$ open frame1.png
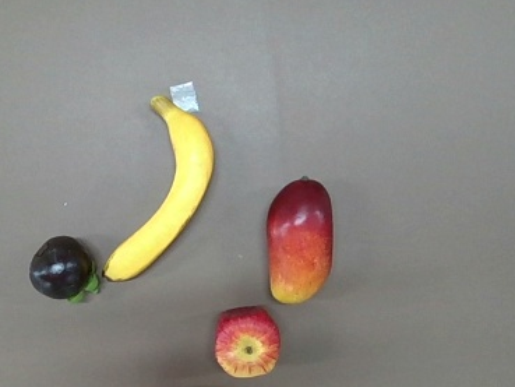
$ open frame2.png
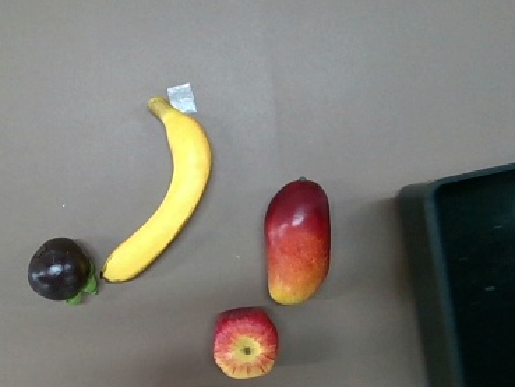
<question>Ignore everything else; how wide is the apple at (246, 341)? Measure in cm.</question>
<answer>6.2</answer>
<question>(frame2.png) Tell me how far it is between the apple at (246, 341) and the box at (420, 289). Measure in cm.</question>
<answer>17.7</answer>
